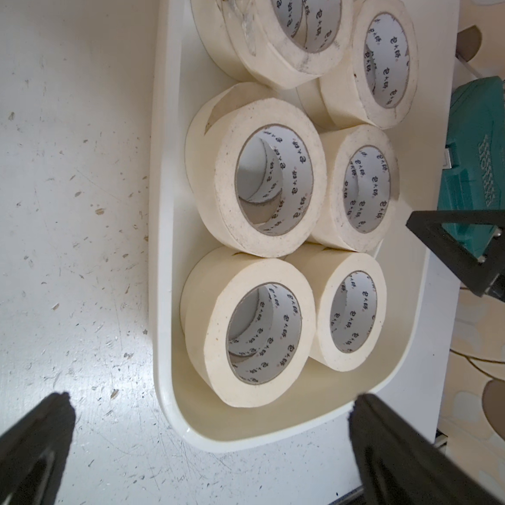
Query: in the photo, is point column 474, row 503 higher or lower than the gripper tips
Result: lower
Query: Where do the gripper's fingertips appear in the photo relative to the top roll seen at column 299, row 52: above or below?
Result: below
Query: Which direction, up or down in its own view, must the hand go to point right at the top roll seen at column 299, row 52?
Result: up
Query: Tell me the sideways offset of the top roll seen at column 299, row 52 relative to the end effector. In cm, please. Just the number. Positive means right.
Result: 6.7
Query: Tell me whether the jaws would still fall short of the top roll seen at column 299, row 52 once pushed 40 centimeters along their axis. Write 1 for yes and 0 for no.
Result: 0
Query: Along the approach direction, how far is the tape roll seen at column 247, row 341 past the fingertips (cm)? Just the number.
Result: 16.3
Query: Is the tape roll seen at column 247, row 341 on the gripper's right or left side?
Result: right
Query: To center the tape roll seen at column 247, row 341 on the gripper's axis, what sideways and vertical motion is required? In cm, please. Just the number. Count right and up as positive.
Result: [3.6, -13.2]
